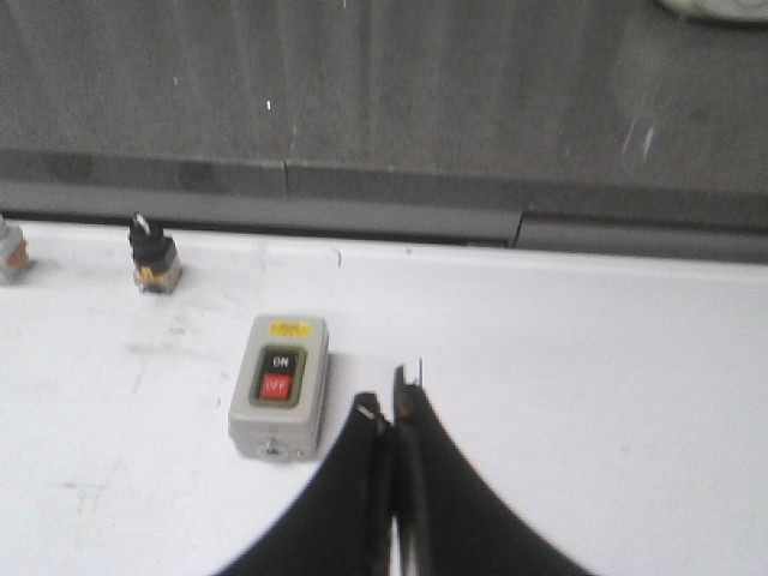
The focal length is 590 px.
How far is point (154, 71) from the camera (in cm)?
64.3
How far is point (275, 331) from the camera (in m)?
0.435
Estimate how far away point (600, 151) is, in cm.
55.4
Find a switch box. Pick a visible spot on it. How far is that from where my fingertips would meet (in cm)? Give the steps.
Where the fingertips would meet: pixel (395, 436), depth ≈ 11.7 cm
Switch box: pixel (276, 408), depth ≈ 38.9 cm
Ahead = object depth − fingertip depth = 38.9 − 11.7 = 27.2 cm
Right of the fingertips ≈ -7.1 cm
Down from the fingertips ≈ 5.6 cm
Total distance = √(ahead² + right² + down²) = √(27.2² + (-7.1)² + 5.6²) = 28.7 cm
